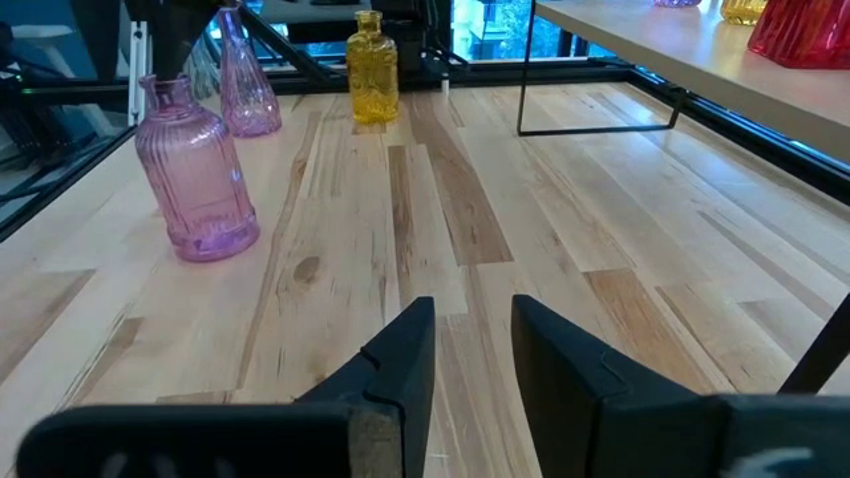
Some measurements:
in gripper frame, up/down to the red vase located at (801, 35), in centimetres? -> up: 7.6
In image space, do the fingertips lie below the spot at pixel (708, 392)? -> no
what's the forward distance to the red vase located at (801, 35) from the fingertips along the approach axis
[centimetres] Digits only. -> 14.0
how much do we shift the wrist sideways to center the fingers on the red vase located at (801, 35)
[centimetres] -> right: 17.2
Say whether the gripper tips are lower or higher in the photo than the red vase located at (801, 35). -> lower
